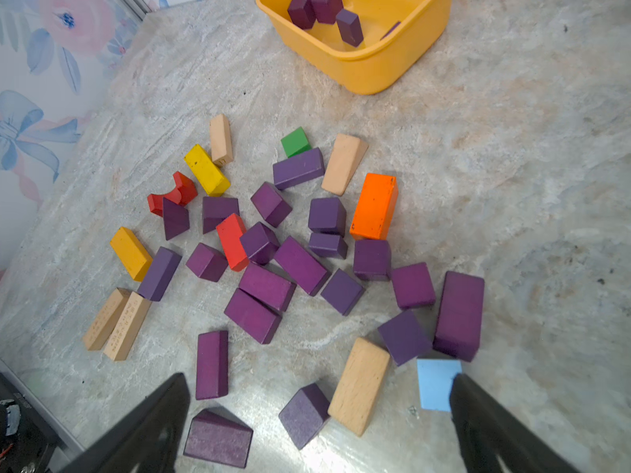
In image terms, is the blue block at [435, 382] left of the end effector? -> no
Estimate how much forward motion is left before the fingertips come level with the blue block at [435, 382]. A rough figure will do. -> 0.08 m
